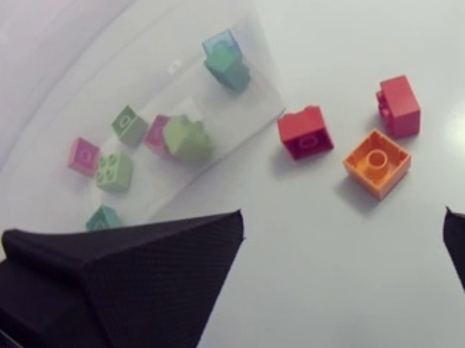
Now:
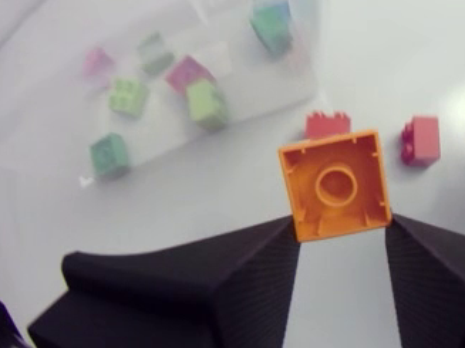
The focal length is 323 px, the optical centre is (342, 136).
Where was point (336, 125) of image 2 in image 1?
[307, 117]
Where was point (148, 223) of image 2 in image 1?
hidden
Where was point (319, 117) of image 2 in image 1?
[288, 116]
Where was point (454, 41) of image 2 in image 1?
[399, 20]
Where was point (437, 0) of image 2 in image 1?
out of view
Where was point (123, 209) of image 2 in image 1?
hidden
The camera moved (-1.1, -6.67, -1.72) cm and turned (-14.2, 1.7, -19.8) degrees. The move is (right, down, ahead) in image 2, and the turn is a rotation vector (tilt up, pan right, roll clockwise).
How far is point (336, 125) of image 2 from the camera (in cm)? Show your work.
Match in image 1: (307, 117)
Lens distortion: small
Without the rotation = (307, 117) rotated by (14.2, -1.7, 19.8) degrees = (319, 22)
Disparity in y = 22 - 125 = -103 px
Pixels from centre = 22 - 136 = -114 px
Depth = (focal length · move down - pixels from centre · move ahead) / disparity = (323 · (-6.67) - (-114) · (-1.72)) / (-103) = (-2154.41 - 196.08) / (-103) = -2350.49 / (-103) = 22.8 cm
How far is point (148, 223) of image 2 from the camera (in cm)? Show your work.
Match in image 1: hidden, so can't triangulate
Estimated depth ≈ 23.8 cm
